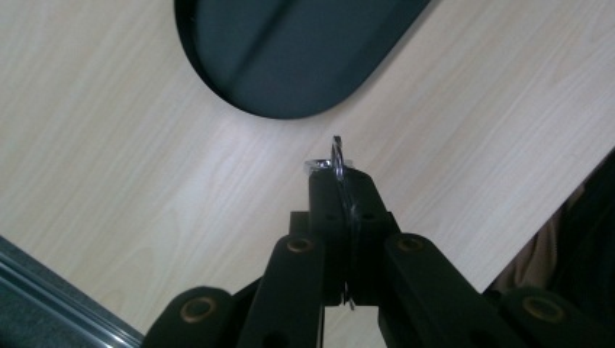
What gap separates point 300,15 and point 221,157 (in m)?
0.128

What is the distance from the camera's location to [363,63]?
9.67 inches

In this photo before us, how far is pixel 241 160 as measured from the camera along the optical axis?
0.845ft

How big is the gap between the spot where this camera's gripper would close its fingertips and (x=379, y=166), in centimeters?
15.1

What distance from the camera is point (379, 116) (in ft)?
0.823

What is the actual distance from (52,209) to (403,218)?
30.1 cm

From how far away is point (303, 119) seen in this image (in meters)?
0.252

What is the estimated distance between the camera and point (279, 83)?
250 millimetres

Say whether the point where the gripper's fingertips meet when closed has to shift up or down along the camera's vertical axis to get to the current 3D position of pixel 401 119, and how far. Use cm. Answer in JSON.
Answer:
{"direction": "up", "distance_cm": 5.1}

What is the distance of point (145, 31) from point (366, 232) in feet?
0.836

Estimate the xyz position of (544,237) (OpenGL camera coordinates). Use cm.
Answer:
(24.4, -6.5, -32.1)

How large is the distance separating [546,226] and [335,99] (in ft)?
0.863

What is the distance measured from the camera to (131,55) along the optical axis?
250 mm

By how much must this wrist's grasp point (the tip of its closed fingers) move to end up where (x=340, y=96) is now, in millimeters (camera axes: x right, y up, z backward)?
(16, 69, -134)

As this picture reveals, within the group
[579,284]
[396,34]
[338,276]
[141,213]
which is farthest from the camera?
[579,284]

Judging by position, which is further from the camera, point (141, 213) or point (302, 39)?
point (141, 213)

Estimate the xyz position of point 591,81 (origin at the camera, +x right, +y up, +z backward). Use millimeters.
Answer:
(220, 72, -243)

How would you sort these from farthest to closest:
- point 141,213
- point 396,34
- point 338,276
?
point 141,213
point 396,34
point 338,276

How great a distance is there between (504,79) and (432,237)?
0.137 m

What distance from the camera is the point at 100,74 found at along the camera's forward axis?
0.830 feet

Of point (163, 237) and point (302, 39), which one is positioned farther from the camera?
point (163, 237)

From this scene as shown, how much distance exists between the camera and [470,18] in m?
0.239

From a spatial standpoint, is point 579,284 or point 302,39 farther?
point 579,284

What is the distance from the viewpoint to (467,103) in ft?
0.813

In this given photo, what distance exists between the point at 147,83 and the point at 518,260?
384 mm

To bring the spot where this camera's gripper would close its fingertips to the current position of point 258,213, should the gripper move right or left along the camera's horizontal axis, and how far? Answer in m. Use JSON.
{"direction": "left", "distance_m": 0.050}

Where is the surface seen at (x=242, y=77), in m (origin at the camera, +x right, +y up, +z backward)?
(-0.051, 0.077, -0.249)
